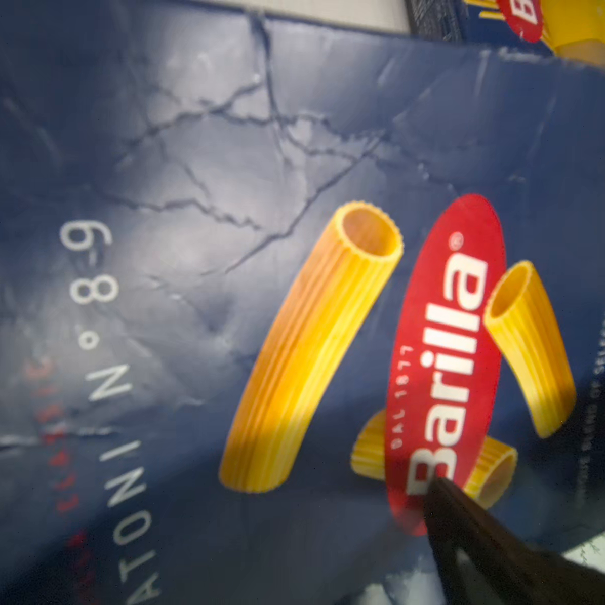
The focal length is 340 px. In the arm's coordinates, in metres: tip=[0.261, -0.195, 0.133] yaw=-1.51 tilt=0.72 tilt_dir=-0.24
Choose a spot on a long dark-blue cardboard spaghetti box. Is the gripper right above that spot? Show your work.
Long dark-blue cardboard spaghetti box: pixel (275, 269)
Where the gripper would land: (255, 501)
Error right in the picture ≈ -0.006 m (as if seen from straight overhead; perspective puts the point's pixel right of the landing spot)
Error up in the picture ≈ 0.050 m
Picture right, in the arm's axes = (cos(yaw), sin(yaw)) = (cos(-1.51), sin(-1.51)) = (0.061, -0.998)
Picture up, in the arm's axes = (-sin(yaw), cos(yaw)) = (0.998, 0.061)
Move = error right × picture right + error up × picture up = -0.006 × (0.061, -0.998) + 0.050 × (0.998, 0.061) = (0.050, 0.009) m
New position = tip + move = (0.261, -0.195) + (0.050, 0.009) = (0.311, -0.186) m
Length of the move = √(0.050² + 0.009²) = 0.051 m
Lined up (within 0.02 m)? 0.051 ≥ 0.02, so no
